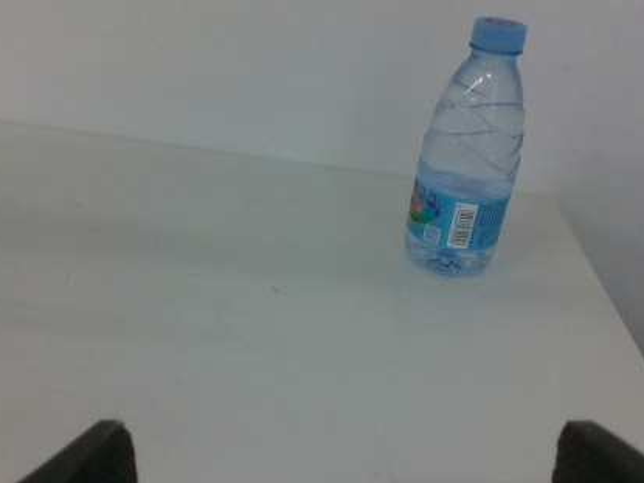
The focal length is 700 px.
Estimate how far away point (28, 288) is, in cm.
41.7
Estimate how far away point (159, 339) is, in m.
0.391
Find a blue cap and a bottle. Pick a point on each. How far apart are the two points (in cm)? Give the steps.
Blue cap: at (500, 33), depth: about 42.1 cm
Bottle: at (469, 157), depth: about 44.8 cm
Offset in the image plane: about 7.0 cm
Depth offset = 44.8 - 42.1 = 2.7 cm
Straight-line distance = sqrt(offset in the image plane^2 + depth offset^2) = sqrt(7.0^2 + 2.7^2) = 7.5 cm
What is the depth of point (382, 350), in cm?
40.9
